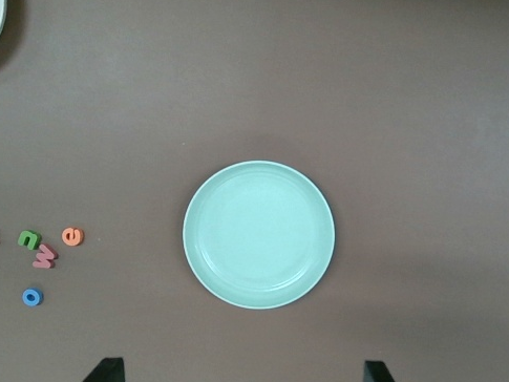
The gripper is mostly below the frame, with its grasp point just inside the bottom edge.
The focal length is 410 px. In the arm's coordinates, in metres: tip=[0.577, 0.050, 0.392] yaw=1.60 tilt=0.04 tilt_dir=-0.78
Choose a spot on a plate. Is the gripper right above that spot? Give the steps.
Plate: at (258, 226)
Going straight down, the gripper lands at: (272, 224)
Gap right in the image: about -0.018 m
Gap up in the image: about -0.001 m
Image right, in the arm's axes = (cos(yaw), sin(yaw)) = (cos(1.60), sin(1.60)) = (-0.029, 1.000)
Image up, in the arm's axes = (-sin(yaw), cos(yaw)) = (-1.000, -0.029)
Move = gap right * image right + gap up * image up = -0.018 * (-0.029, 1.000) + (-0.001) * (-1.000, -0.029) = (0.002, -0.018) m
Goal = tip + move = (0.577, 0.050) + (0.002, -0.018) = (0.579, 0.032) m
Length of the move = sqrt(0.002^2 + (-0.018)^2) = 0.018 m
Lined up (within 0.02 m)? 0.018 < 0.02, so yes
